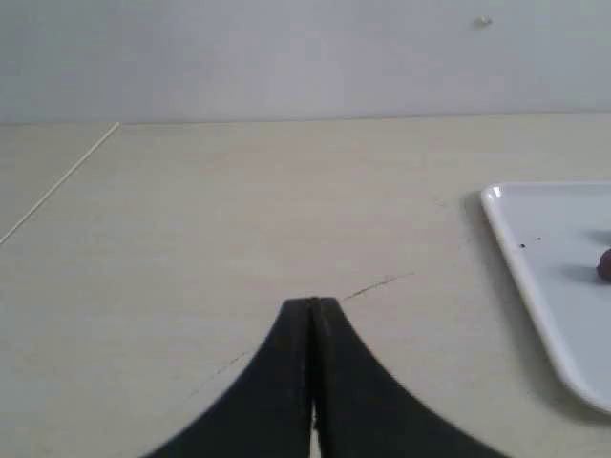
Query: Robot self-check: advance 42 cm in gripper direction; still short of the white tray near column 550, row 226?
Result: no
Query: In image terms, is the white tray near column 550, row 226 left of the end effector?
Result: no
